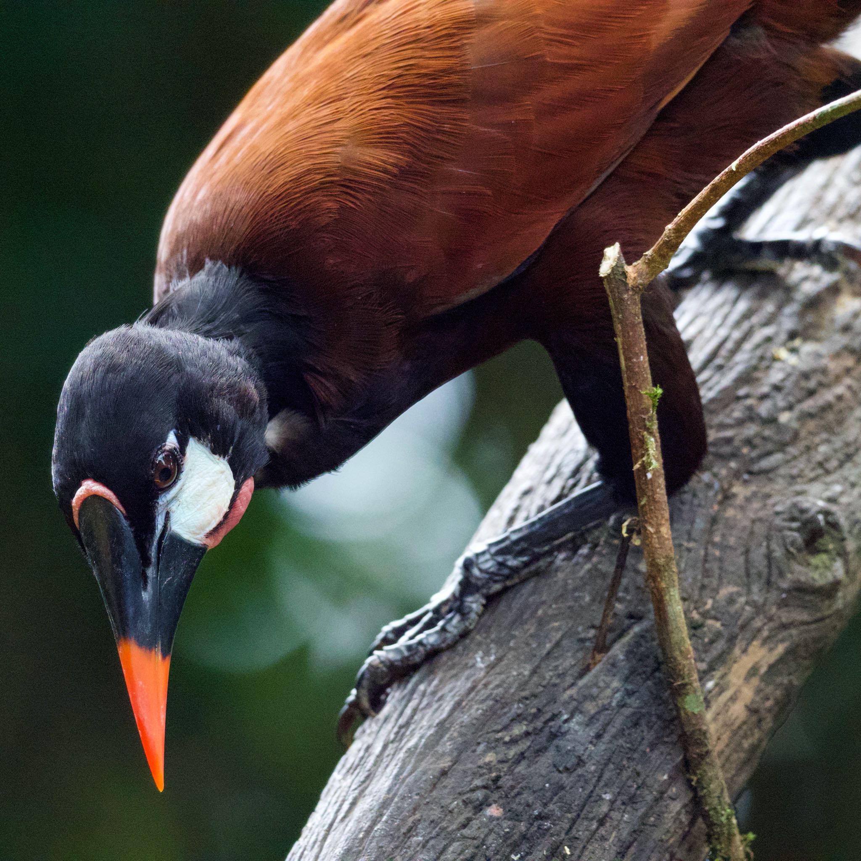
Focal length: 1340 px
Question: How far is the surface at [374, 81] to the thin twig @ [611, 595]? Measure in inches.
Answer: 4.9

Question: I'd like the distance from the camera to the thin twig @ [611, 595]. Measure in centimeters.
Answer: 30.0

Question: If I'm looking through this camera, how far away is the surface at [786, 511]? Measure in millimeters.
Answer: 323

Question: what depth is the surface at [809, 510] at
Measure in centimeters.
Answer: 32.0

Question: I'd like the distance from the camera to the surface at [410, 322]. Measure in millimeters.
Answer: 292

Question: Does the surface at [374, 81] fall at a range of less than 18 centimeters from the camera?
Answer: no

